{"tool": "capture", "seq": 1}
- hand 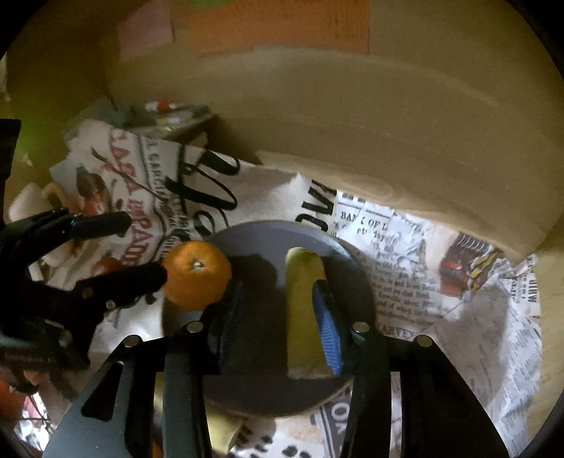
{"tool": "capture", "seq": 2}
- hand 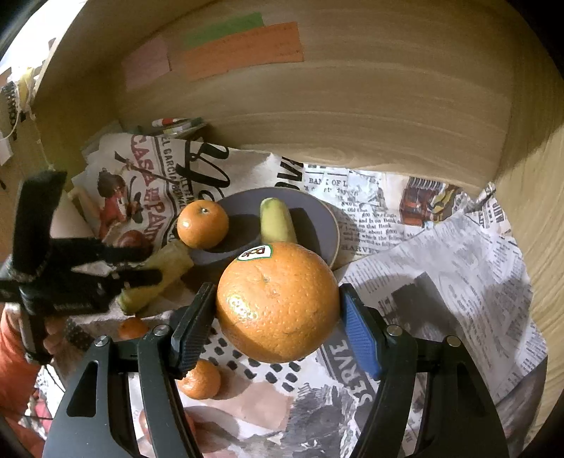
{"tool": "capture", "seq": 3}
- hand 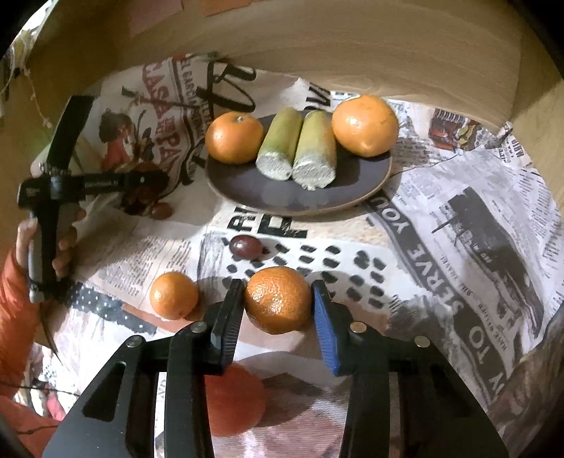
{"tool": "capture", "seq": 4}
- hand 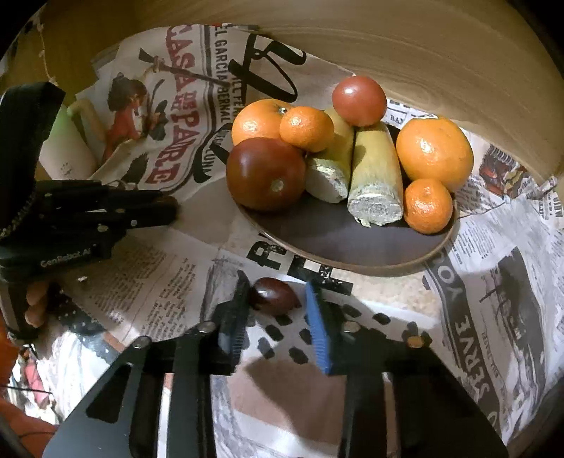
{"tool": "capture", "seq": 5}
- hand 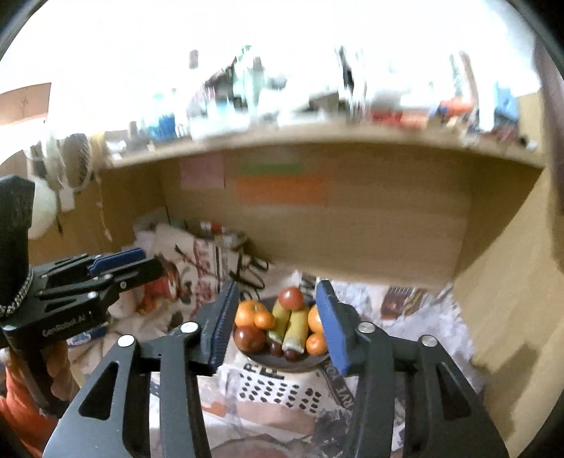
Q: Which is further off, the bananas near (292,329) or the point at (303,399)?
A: The bananas near (292,329) is more distant.
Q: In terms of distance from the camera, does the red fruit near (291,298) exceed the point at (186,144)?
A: Yep
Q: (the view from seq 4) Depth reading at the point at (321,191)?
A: 14.5 centimeters.
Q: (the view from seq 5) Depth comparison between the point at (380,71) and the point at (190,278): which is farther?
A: I think the point at (190,278).
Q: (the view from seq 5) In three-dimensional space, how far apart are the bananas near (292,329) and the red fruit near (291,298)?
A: That's roughly 5.5 centimeters.
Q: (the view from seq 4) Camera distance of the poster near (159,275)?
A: It's 13.3 centimeters away.
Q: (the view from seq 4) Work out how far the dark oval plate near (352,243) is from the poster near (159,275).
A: roughly 13.0 centimeters
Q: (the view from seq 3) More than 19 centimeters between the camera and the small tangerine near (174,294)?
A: Nope
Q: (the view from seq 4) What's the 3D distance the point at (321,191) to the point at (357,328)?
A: Just about 9.6 centimeters.
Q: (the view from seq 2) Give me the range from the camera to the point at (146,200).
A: 31.8 centimeters or so.
